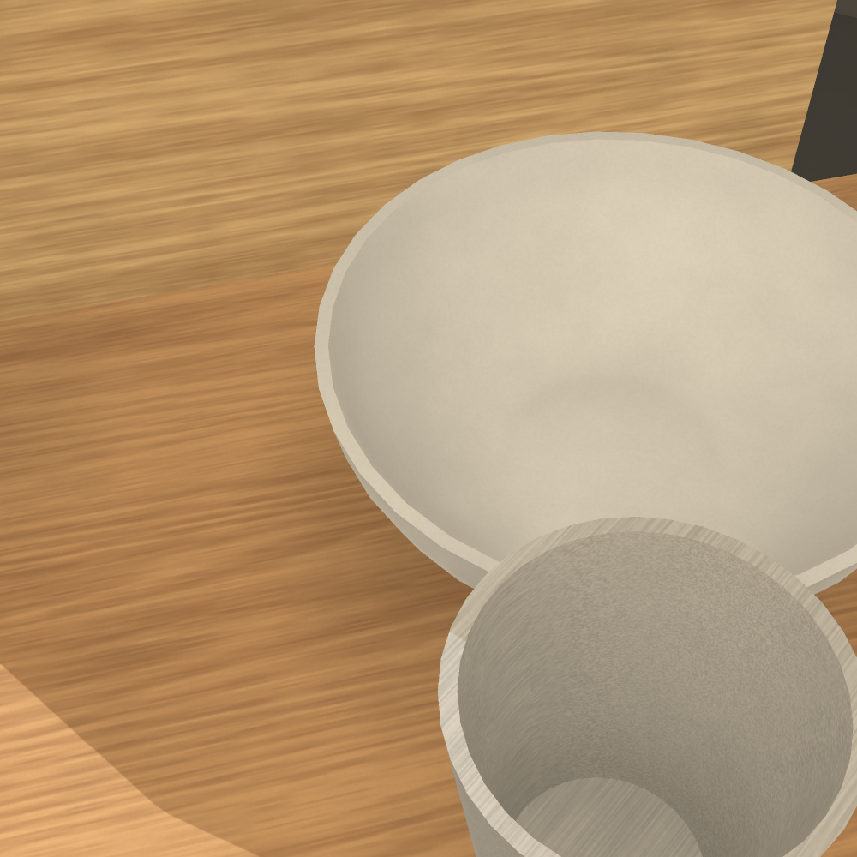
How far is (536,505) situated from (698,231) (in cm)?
8.4

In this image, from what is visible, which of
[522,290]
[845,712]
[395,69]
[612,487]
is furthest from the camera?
[395,69]

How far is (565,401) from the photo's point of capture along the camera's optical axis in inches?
13.35

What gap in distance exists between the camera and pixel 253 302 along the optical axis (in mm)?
367

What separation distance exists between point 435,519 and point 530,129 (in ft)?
1.67

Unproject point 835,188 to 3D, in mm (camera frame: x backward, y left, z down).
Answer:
(-396, -120, -71)

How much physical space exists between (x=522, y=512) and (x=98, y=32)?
44.1 centimetres

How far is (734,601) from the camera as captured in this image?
0.746 ft

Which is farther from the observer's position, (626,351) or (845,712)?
(626,351)

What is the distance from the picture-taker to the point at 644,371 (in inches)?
13.58

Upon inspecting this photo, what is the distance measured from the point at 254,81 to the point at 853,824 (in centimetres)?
53.1

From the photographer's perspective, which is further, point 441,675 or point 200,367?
point 200,367

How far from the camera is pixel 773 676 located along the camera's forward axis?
0.748 feet

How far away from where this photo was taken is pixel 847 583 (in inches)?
12.21

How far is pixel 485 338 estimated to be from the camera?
0.34m

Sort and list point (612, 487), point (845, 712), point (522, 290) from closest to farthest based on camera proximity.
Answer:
1. point (845, 712)
2. point (612, 487)
3. point (522, 290)

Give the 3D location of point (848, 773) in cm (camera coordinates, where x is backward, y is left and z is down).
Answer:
(-19.7, -6.2, 5.1)

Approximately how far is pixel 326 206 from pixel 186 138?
0.316ft

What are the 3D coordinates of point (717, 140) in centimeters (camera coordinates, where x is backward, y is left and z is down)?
(-81.3, -17.5, -17.4)

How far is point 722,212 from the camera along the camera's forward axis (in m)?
0.34

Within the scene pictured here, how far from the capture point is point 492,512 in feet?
1.04

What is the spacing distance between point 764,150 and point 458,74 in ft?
0.71

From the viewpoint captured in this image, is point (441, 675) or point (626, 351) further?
point (626, 351)
